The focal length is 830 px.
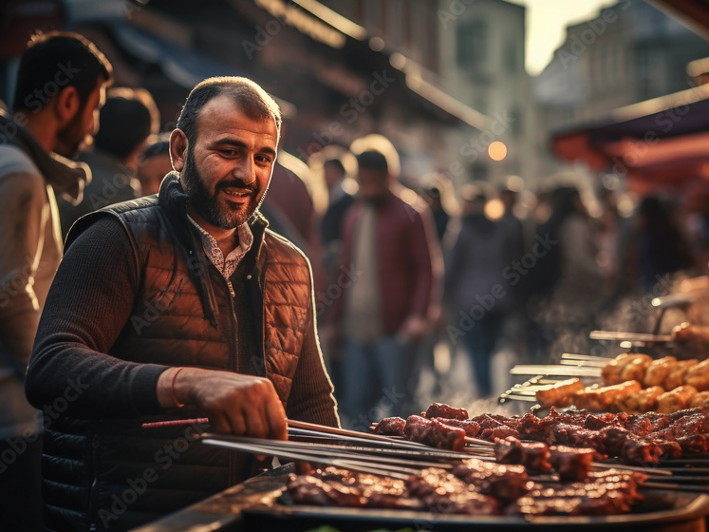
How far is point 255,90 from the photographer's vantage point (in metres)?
3.04

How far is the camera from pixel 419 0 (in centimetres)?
3990

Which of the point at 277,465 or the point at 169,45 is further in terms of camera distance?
the point at 169,45

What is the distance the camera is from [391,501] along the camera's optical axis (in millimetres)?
2140

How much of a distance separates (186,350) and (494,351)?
295 inches

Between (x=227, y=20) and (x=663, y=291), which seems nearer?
(x=663, y=291)

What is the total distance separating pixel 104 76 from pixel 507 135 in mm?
58324

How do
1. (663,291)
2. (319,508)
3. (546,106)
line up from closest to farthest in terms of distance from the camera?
(319,508) < (663,291) < (546,106)

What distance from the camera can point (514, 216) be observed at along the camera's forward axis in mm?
10926

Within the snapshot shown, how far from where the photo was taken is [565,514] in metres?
2.08

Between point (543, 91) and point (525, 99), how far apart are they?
89.4 inches

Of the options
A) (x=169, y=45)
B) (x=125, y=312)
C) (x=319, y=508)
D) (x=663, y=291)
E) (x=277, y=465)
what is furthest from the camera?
(x=169, y=45)

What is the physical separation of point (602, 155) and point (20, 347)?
10.9 metres

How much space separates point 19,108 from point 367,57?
13.4 m

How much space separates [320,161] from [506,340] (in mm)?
4162

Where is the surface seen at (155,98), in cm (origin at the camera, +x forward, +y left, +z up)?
(1078, 256, 216)

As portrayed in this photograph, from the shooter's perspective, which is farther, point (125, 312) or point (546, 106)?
point (546, 106)

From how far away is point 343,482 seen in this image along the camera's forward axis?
2346 millimetres

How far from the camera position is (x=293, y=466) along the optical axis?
108 inches

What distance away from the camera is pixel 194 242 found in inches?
120

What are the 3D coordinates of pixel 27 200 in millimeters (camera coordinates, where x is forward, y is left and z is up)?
(3823, 1480, 295)

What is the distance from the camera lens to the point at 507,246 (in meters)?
10.2

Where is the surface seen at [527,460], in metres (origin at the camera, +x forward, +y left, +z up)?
(2.53, -0.53, -0.60)
